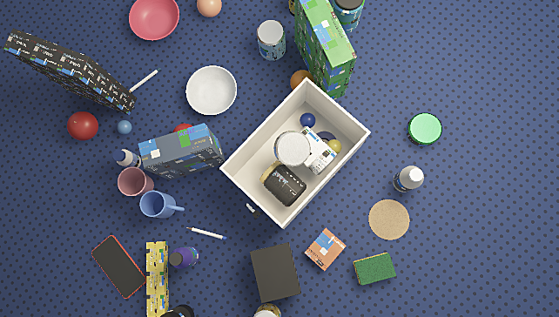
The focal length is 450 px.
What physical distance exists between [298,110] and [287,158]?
21.6cm

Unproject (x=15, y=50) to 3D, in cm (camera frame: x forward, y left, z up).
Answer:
(97.3, 58.9, 24.0)

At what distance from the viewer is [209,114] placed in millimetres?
1204

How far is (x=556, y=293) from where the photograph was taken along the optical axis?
113.9 cm

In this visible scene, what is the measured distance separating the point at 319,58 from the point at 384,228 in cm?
46.3

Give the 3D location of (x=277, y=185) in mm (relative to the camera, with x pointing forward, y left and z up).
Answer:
(1130, 6, -66)

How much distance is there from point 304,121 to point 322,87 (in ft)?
0.327

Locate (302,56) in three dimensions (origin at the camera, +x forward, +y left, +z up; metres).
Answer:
(1.255, -0.064, 0.284)

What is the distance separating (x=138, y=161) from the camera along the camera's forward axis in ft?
3.981

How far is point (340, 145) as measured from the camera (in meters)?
1.166

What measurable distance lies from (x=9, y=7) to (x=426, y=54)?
1241 millimetres

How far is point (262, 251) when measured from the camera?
108.2cm

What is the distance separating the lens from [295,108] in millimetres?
1212

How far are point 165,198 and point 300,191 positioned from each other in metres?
0.339

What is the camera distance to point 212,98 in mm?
1251

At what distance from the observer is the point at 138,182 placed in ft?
3.999

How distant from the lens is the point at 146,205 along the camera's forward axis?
115.3 cm
